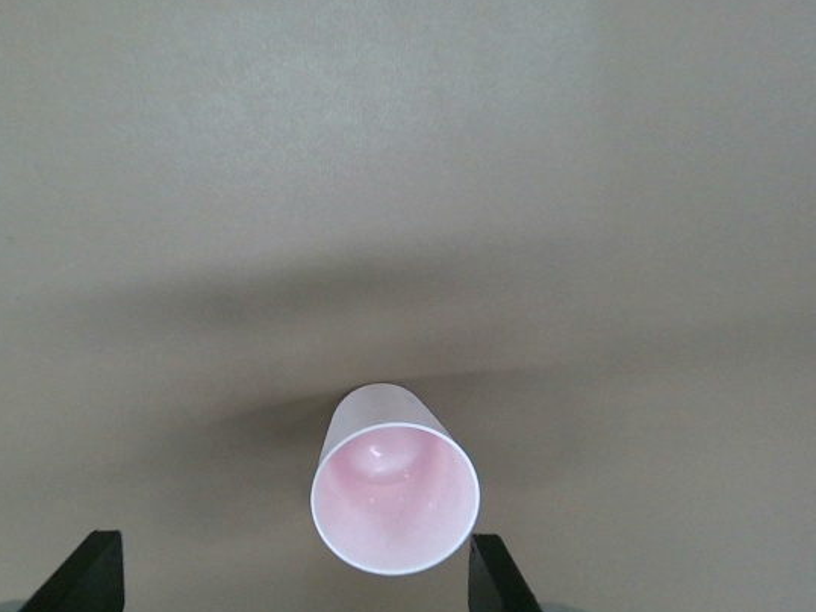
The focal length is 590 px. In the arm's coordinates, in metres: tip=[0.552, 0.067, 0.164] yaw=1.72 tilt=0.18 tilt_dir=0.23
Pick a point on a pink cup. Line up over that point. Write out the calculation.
Pink cup: pixel (397, 485)
Where the gripper would land: (312, 356)
Error right in the picture ≈ 0.045 m
Error up in the picture ≈ -0.070 m
Picture right, in the arm's axes = (cos(yaw), sin(yaw)) = (cos(1.72), sin(1.72)) = (-0.149, 0.989)
Picture up, in the arm's axes = (-sin(yaw), cos(yaw)) = (-0.989, -0.149)
Move = error right × picture right + error up × picture up = 0.045 × (-0.149, 0.989) + (-0.070) × (-0.989, -0.149) = (0.063, 0.055) m
Goal = tip + move = (0.552, 0.067) + (0.063, 0.055) = (0.615, 0.122) m
Distance to move = √(0.063² + 0.055²) = 0.084 m
Already lined up (within 0.02 m)? 0.084 ≥ 0.02, so no
